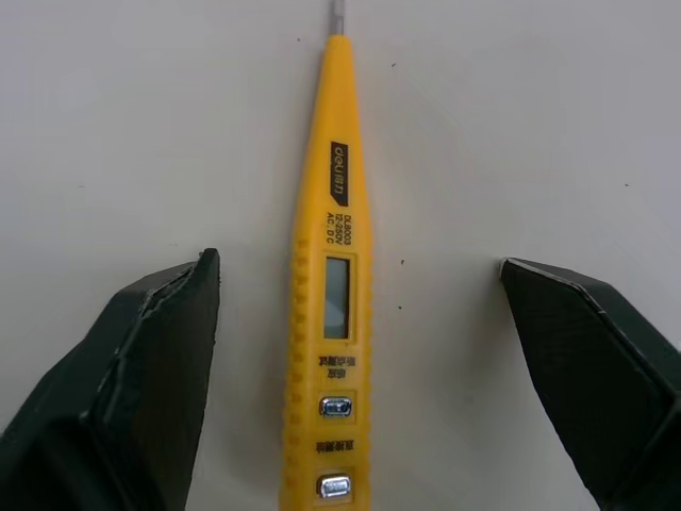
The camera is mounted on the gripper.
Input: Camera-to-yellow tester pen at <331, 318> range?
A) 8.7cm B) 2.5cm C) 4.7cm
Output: A
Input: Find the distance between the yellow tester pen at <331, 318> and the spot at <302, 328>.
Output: 0.6cm.
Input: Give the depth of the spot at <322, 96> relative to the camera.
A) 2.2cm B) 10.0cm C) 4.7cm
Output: B
